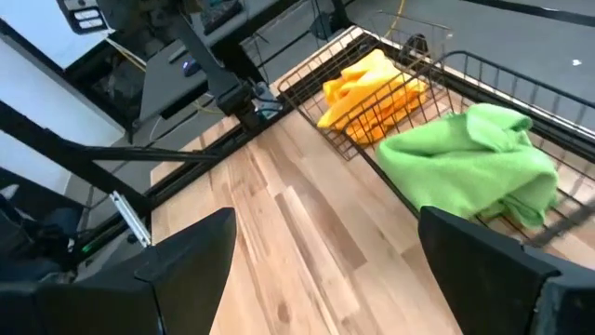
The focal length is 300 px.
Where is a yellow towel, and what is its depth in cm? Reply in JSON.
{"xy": [373, 77], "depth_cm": 54.3}
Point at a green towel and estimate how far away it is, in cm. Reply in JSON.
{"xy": [463, 164], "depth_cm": 34.1}
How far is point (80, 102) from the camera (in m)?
3.115
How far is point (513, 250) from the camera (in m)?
0.072
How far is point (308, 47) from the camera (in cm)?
286.5
